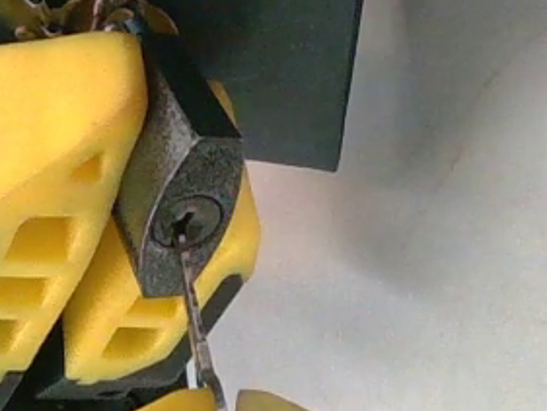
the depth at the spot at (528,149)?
16.6 centimetres, roughly.
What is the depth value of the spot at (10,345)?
Approximately 12.6 centimetres.
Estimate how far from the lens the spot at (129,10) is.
Somewhere near 12.4 centimetres.
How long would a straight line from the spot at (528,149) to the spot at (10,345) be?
Just about 11.1 centimetres.
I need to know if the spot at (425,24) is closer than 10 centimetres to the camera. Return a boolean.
false
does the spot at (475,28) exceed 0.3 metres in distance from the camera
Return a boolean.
false
